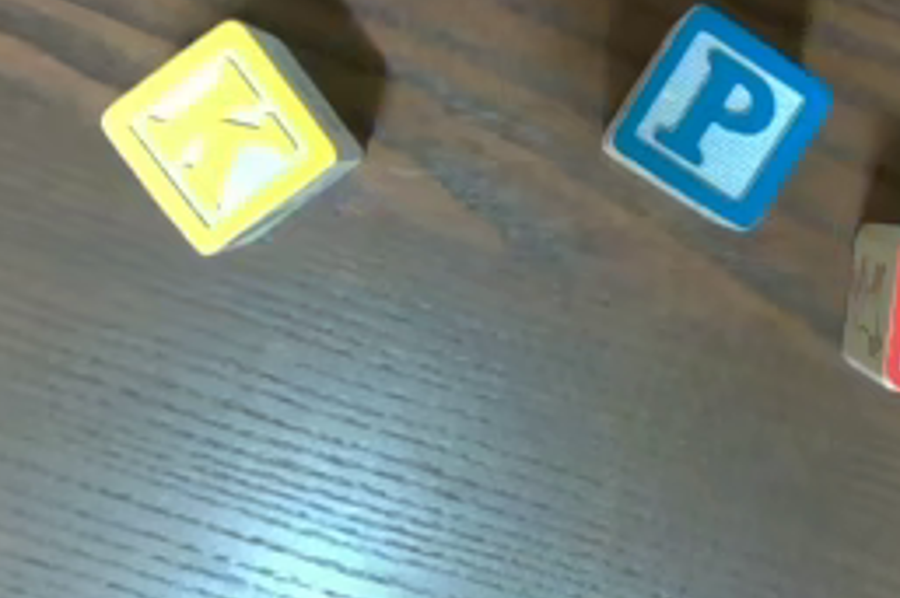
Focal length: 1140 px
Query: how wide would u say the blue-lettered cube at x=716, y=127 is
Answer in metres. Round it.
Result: About 0.03 metres
